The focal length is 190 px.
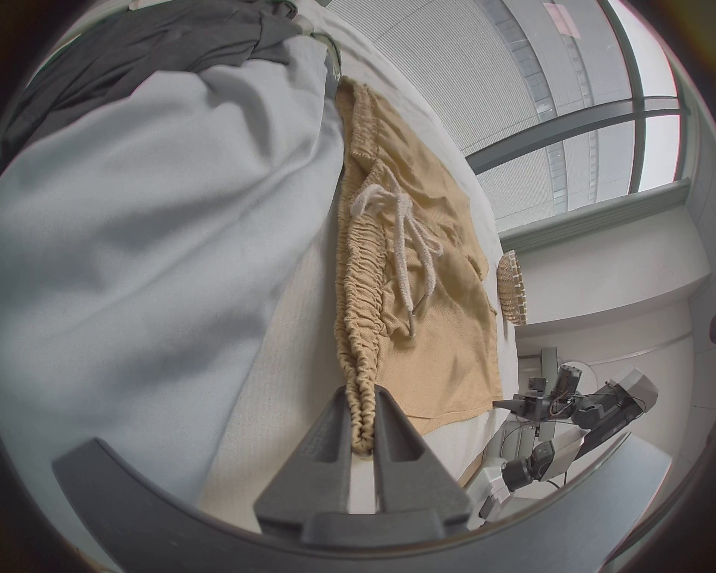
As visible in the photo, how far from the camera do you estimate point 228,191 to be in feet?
0.21

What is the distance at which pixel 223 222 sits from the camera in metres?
0.06

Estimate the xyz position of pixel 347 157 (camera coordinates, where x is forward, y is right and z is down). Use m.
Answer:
(0.137, -0.008, -0.104)

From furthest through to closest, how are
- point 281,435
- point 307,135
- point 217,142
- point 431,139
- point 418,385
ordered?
point 431,139 → point 418,385 → point 307,135 → point 281,435 → point 217,142

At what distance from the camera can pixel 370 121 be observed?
151mm

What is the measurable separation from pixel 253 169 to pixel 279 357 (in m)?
0.09

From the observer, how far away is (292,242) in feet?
0.28

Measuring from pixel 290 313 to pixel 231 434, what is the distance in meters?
0.07

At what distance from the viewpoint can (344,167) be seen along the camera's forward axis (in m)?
0.14

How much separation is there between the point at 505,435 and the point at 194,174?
8.955 ft

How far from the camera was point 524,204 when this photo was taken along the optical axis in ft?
4.13

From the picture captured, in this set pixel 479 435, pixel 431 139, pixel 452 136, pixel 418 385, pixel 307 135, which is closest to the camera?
pixel 307 135

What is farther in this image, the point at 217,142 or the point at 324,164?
the point at 324,164

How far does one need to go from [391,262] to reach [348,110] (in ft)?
0.54

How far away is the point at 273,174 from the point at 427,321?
17.0cm

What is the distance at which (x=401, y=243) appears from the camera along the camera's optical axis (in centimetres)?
12.3

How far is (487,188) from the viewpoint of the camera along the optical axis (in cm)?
123.0

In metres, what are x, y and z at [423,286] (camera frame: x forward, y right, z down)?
(0.141, 0.049, -0.001)

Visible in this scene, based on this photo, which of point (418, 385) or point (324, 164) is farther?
point (418, 385)

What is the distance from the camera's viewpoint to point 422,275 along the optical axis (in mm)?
141

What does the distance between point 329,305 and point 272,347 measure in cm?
4.2

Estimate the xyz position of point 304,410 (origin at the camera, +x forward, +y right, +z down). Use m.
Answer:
(0.092, -0.029, 0.067)
